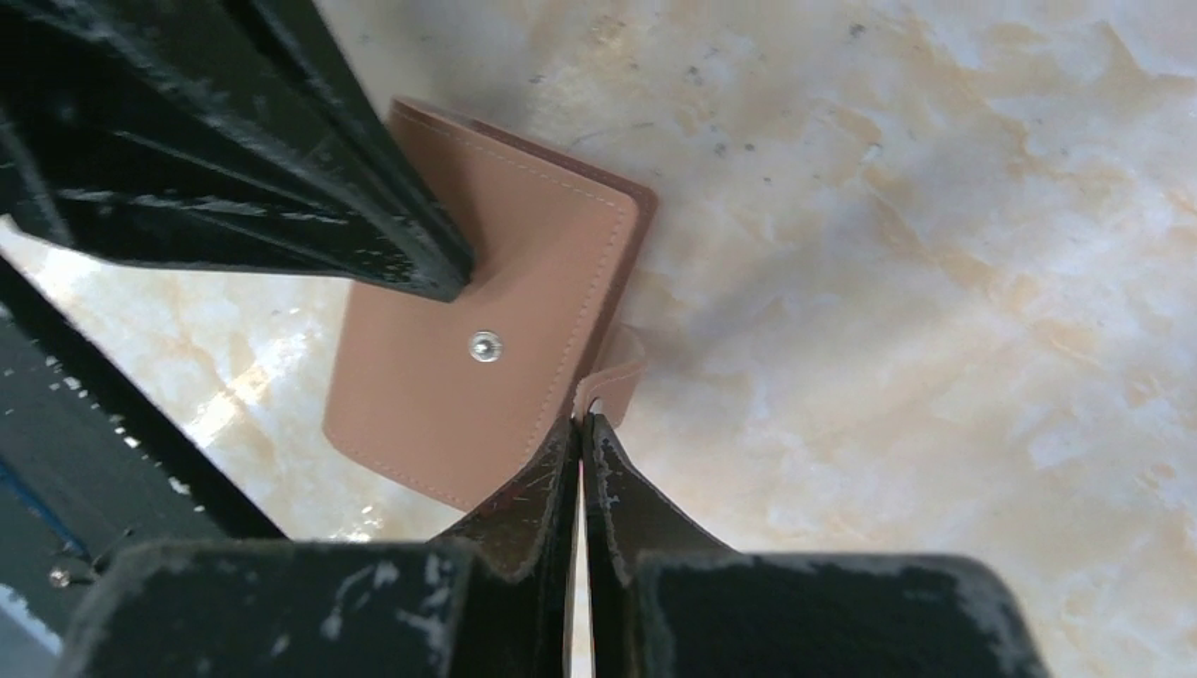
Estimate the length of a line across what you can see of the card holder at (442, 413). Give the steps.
True size: about 8.5 cm
Opposite edges: (353, 286), (641, 350)
Size in the image = sqrt((641 - 353)^2 + (350 - 286)^2) = 295 px
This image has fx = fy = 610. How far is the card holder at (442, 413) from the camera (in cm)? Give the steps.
Depth = focal length * true size / size in the image = 610 * 8.5 / 295 = 17.6 cm
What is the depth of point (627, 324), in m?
0.188
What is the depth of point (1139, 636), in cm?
19.7
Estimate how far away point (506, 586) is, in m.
0.040
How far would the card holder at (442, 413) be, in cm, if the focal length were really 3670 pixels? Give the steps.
Depth = focal length * true size / size in the image = 3670 * 8.5 / 295 = 105.7 cm
